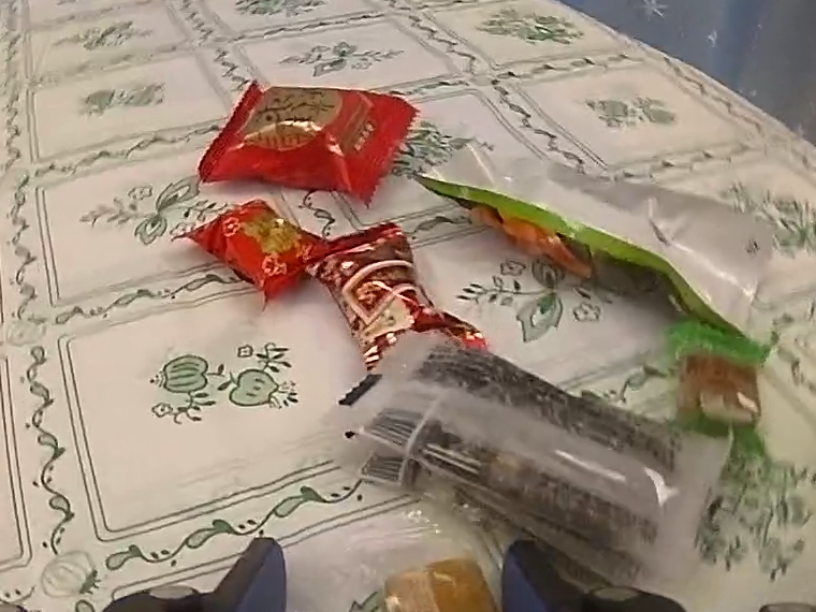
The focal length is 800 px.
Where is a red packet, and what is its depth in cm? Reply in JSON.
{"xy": [307, 137], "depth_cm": 25.8}
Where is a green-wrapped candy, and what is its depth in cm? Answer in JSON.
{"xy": [717, 384], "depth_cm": 19.7}
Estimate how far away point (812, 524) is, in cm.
17.9
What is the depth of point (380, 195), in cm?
27.7
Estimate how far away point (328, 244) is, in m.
0.233
